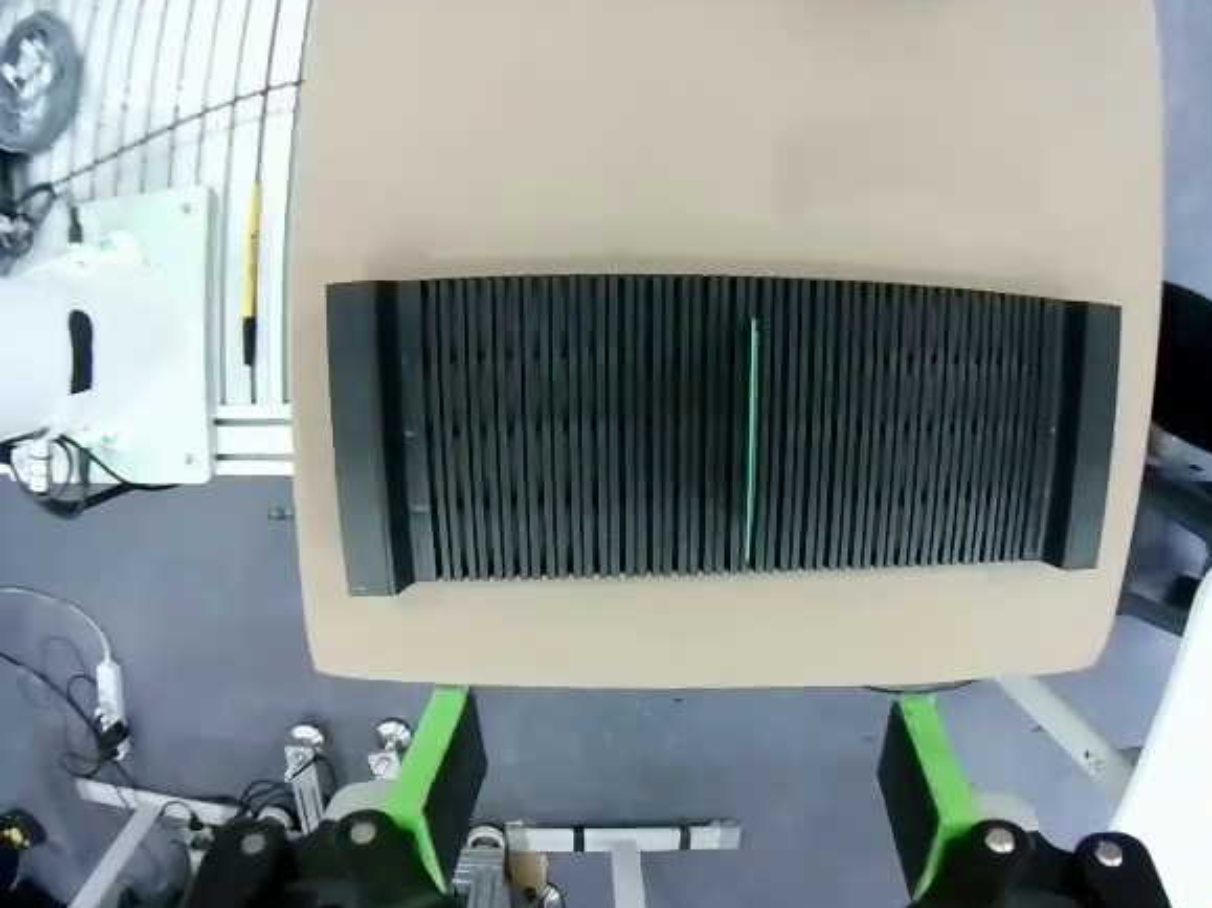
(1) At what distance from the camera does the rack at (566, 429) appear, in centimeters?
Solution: In camera coordinates, the rack at (566, 429) has a depth of 42.4 cm.
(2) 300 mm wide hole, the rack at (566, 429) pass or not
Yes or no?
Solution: yes
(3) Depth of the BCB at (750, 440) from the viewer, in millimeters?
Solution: The range from the camera to the BCB at (750, 440) is 436 mm.
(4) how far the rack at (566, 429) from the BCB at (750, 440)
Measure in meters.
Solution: The rack at (566, 429) and the BCB at (750, 440) are 0.107 m apart.
